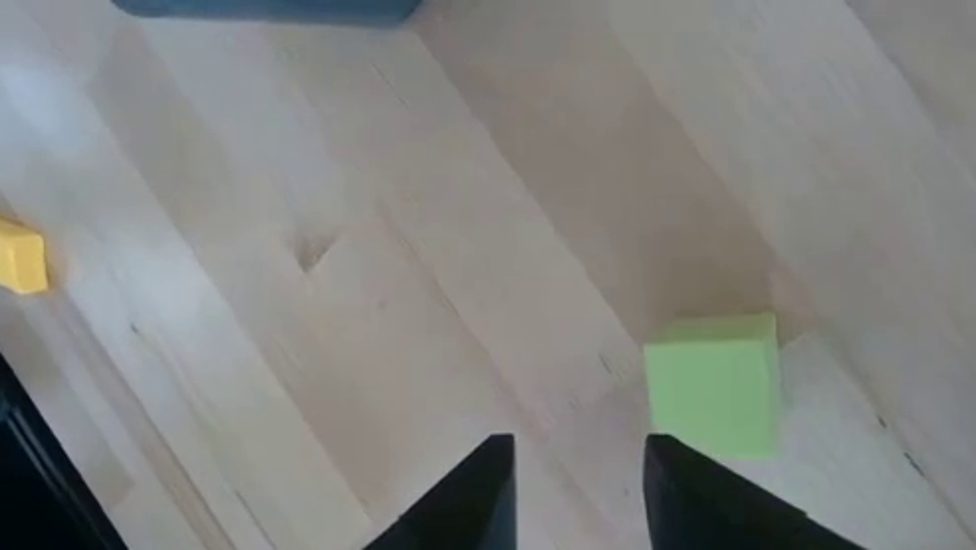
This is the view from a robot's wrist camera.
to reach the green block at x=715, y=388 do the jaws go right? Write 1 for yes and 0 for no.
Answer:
1
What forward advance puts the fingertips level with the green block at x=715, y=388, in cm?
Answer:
5.6 cm
